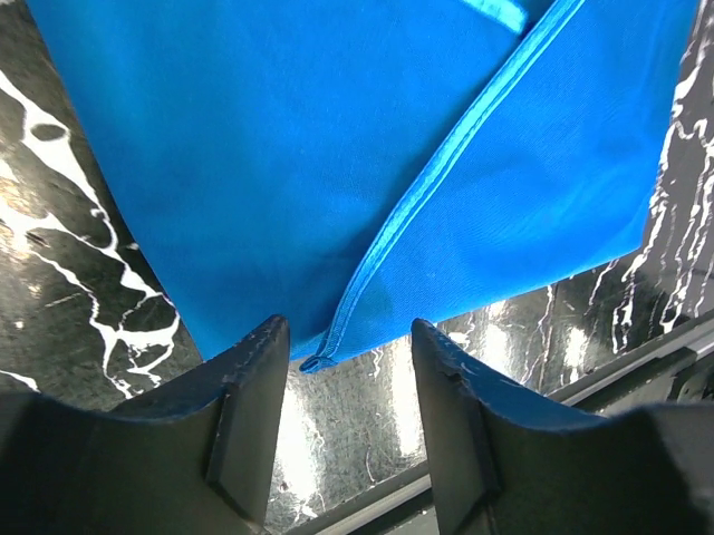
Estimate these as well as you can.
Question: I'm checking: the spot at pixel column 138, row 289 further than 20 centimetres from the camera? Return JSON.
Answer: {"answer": false}

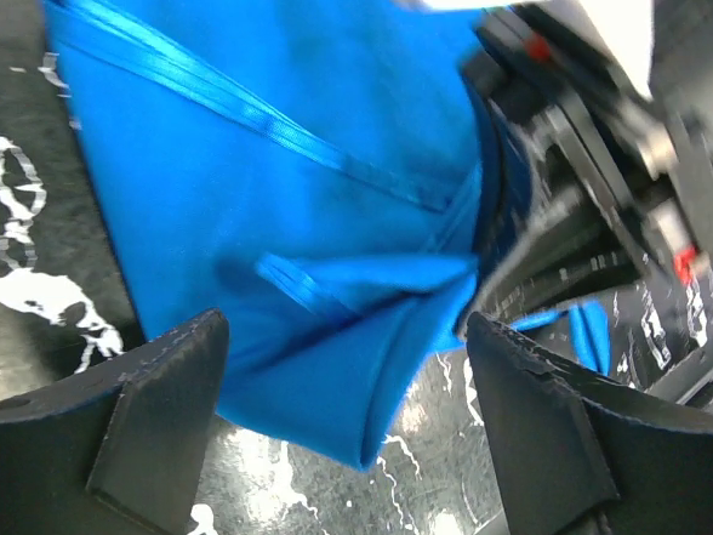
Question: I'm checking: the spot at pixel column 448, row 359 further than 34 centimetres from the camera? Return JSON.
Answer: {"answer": false}

